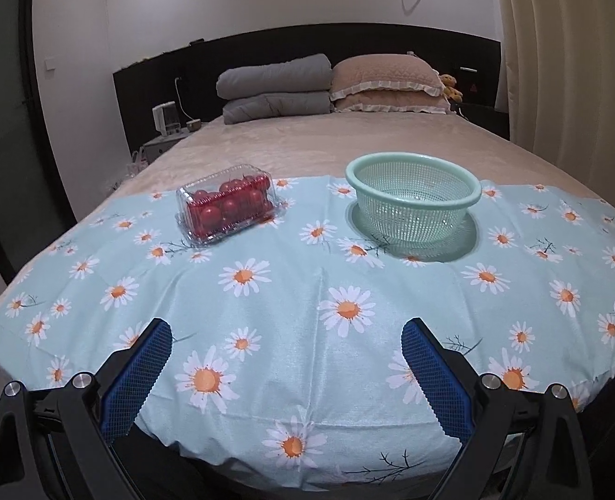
1. What's the range from the camera to the surface at 400,225 (mm)? Tell me briefly.
Maybe 362 millimeters.
2. How far is it from the surface at 400,225 over to the surface at 252,343 (mm)? Tell me briefly.
approx 234 millimeters
3. What is the distance between the camera and the surface at 316,97 (mm)? Tell me briefly.
I'd estimate 1389 millimeters.
4. Which has more distance from the camera: the surface at 252,343 or the surface at 242,294? Tell me briefly.
The surface at 242,294 is further away.
5. Camera-to-surface at 254,305 range (mm)? Tell me briefly.
It's about 306 millimeters away.
6. Which object lies further away from the lens, the surface at 436,448 or the surface at 63,347? Tell me briefly.
I think the surface at 63,347.
